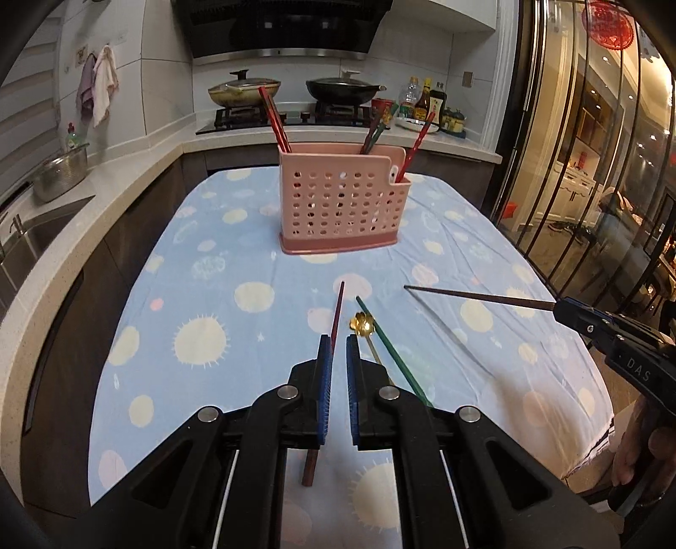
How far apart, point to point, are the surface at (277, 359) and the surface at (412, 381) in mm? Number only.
134

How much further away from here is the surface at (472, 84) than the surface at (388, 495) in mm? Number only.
804

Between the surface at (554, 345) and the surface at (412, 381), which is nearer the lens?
surface at (412, 381)

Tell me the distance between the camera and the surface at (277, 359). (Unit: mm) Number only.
242

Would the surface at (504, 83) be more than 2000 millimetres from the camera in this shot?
Nope.

